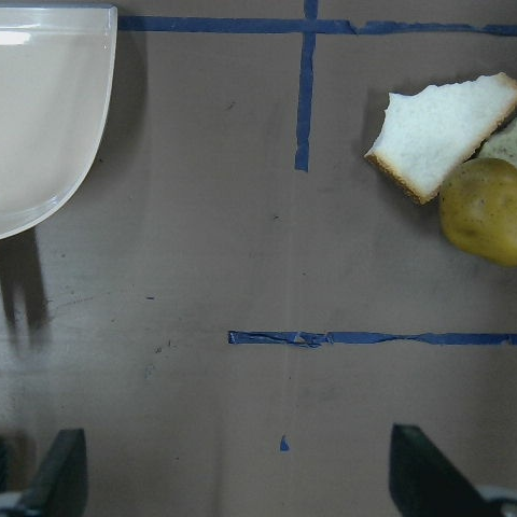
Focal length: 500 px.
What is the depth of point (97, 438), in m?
0.422
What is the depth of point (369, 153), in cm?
37.5
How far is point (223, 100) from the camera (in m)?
0.375
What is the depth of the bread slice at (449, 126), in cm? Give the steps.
Actual span ~ 6.1 cm
Endpoints: (414, 95), (475, 150)
Span in the image = sqrt((475 - 414)**2 + (150 - 95)**2) = 82 px
Depth = focal length * actual span / span in the image = 500 * 6.1 / 82 = 37.2 cm
